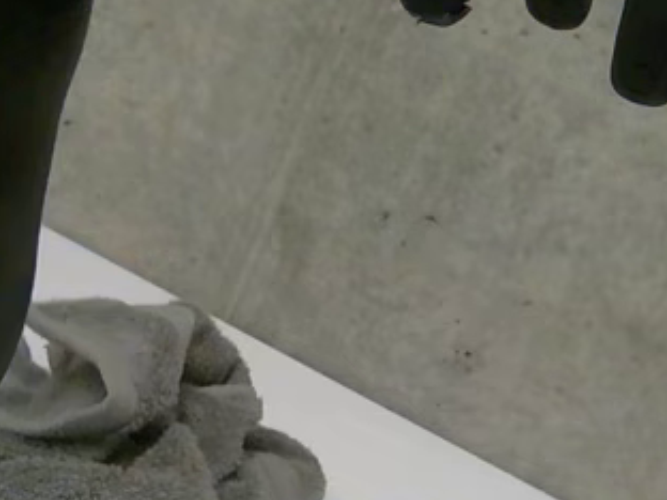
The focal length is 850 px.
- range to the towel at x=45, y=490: 33.2 centimeters.
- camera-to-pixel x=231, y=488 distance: 46.6 centimeters.
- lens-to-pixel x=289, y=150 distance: 73.3 centimeters.
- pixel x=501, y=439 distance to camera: 70.2 centimeters.
